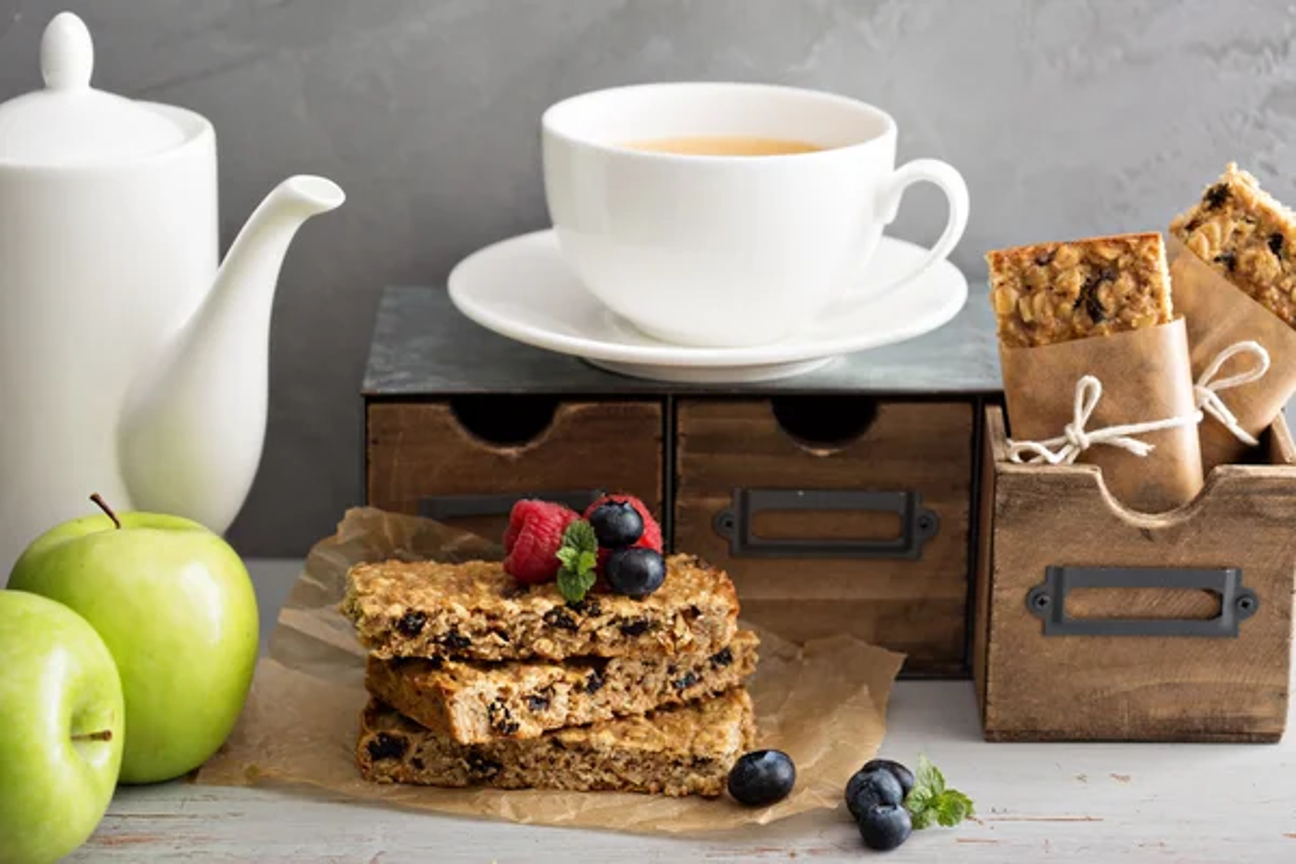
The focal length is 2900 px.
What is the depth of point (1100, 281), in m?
0.800
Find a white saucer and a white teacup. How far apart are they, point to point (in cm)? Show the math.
White saucer: at (614, 344), depth ≈ 83.9 cm
White teacup: at (729, 206), depth ≈ 81.8 cm
Gap across the image ≈ 5.0 cm
Depth gap = 83.9 − 81.8 = 2.1 cm
Straight-line distance = √(gap across the image² + depth gap²) = √(5.0² + 2.1²) = 5.4 cm
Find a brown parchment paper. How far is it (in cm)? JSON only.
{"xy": [333, 696], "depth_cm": 84.2}
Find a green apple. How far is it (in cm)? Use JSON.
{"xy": [156, 627], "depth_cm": 77.9}
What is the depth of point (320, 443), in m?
0.959
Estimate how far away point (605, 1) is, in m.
0.914
